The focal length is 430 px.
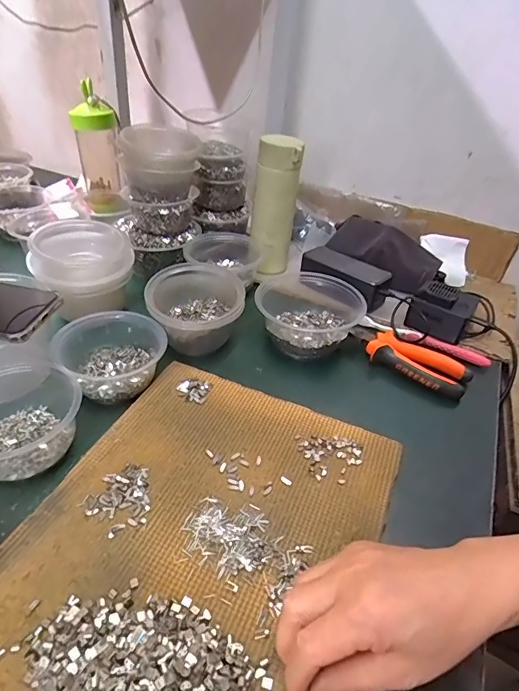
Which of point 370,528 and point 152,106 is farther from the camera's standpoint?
point 152,106

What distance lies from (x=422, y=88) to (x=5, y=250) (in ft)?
2.258

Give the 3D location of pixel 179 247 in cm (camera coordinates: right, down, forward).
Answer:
(-11.6, -14.2, 62.1)

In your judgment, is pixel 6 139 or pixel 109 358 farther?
pixel 6 139

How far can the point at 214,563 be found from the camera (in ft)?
1.069

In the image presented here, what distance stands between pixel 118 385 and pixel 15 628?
0.216 m

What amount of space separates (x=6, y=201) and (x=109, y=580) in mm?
692

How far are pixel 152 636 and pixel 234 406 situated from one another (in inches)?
8.79

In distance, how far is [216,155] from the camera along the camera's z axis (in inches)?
26.12

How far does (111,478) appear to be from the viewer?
0.375m

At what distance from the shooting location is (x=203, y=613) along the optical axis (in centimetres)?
29.6

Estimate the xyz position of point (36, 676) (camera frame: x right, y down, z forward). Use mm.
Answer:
(-136, 202, 262)

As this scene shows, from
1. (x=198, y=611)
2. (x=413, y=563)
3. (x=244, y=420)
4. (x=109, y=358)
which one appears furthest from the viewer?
(x=109, y=358)

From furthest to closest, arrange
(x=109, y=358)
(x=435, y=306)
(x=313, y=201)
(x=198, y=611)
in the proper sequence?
1. (x=313, y=201)
2. (x=435, y=306)
3. (x=109, y=358)
4. (x=198, y=611)

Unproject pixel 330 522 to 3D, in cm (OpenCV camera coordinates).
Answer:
(6.0, 14.9, 36.0)

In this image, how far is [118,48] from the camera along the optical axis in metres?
0.734

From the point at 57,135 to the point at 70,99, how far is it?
110mm

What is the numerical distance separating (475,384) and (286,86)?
50.7 centimetres

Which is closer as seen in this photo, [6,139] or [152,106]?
[152,106]

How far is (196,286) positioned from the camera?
22.17 inches

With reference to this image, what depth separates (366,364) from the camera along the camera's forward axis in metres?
0.553

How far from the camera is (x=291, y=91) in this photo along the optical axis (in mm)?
671

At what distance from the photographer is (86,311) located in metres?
0.558
